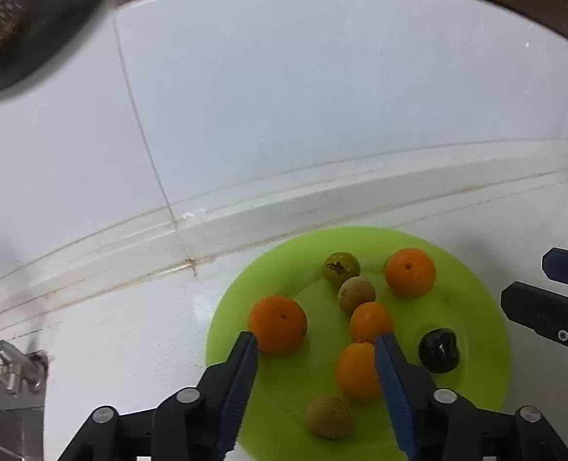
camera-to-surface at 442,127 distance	11.3 inches
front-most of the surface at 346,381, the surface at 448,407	the surface at 448,407
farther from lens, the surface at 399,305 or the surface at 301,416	the surface at 399,305
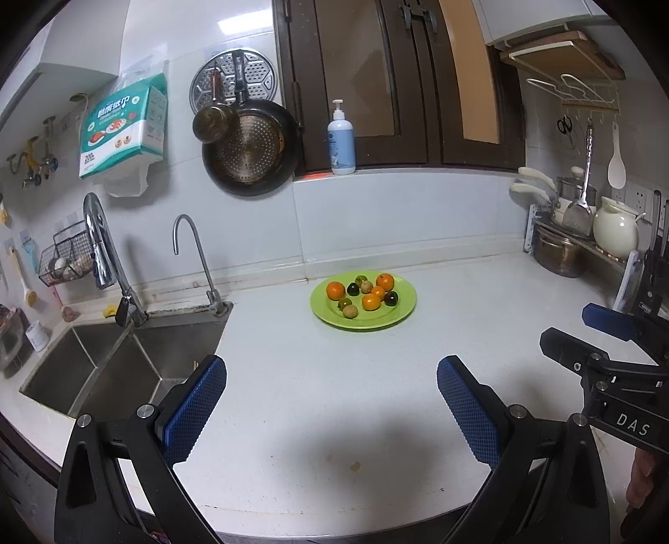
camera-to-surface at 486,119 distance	21.9 inches
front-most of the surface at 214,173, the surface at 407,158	the surface at 214,173
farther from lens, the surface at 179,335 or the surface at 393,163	the surface at 393,163
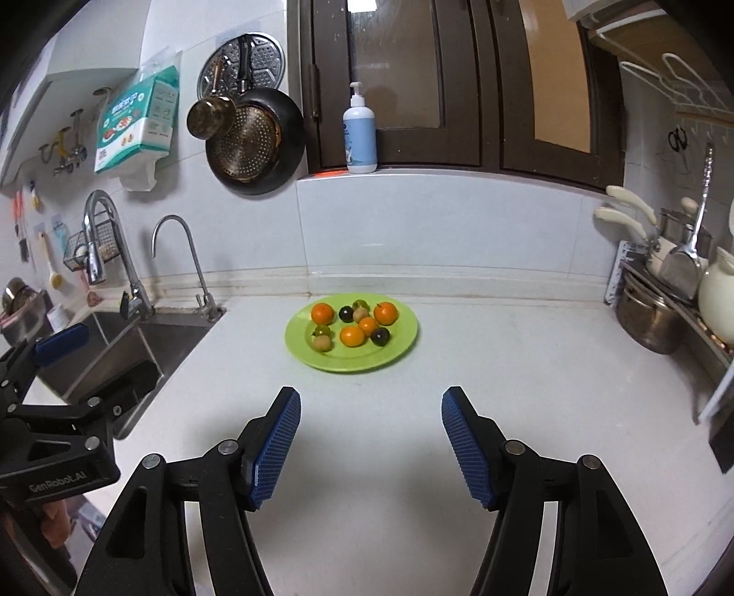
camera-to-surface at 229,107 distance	14.2 inches
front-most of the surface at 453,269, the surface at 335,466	the surface at 335,466
